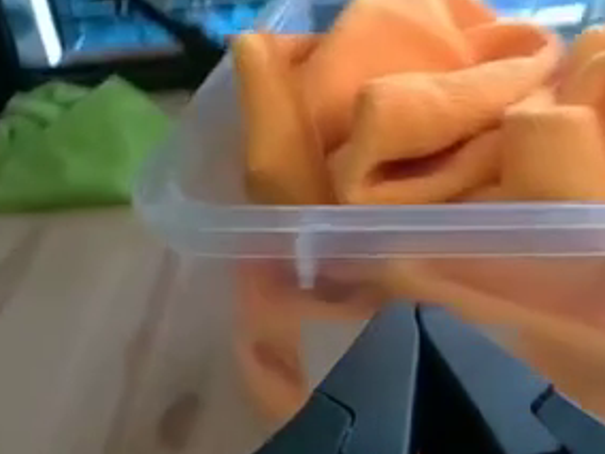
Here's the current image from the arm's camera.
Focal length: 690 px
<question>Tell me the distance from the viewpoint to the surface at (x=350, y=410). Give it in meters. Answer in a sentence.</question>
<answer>The camera is separated from the surface at (x=350, y=410) by 0.071 m.</answer>
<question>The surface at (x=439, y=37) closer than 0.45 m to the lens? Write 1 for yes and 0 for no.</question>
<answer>1</answer>
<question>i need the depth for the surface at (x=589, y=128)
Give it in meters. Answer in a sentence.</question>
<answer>The surface at (x=589, y=128) appears at a camera distance of 0.192 m.</answer>
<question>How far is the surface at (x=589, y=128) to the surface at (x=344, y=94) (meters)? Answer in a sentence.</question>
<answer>The surface at (x=589, y=128) and the surface at (x=344, y=94) sit about 0.076 m from each other.</answer>
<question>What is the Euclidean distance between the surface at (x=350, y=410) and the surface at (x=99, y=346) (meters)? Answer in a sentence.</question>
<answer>The distance of the surface at (x=350, y=410) from the surface at (x=99, y=346) is about 0.325 m.</answer>
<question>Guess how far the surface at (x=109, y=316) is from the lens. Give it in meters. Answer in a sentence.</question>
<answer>The range from the camera to the surface at (x=109, y=316) is 0.396 m.</answer>
